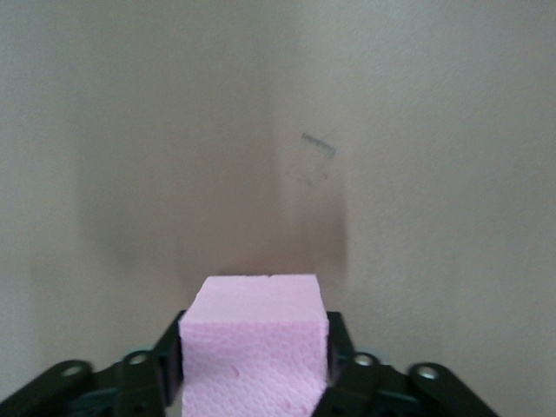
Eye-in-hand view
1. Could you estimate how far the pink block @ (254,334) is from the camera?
Maybe 12.4 centimetres.
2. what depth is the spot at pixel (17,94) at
That's 18.9 centimetres.
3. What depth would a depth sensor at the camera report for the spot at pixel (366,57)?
Maybe 17.2 centimetres.
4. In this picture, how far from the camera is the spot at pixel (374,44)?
The depth is 17.2 centimetres.
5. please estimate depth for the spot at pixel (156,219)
Approximately 18.9 centimetres.
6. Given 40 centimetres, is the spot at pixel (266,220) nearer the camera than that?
Yes
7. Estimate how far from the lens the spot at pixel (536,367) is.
Somewhere near 18.0 centimetres.
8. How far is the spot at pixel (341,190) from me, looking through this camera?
Roughly 18.0 centimetres from the viewpoint.
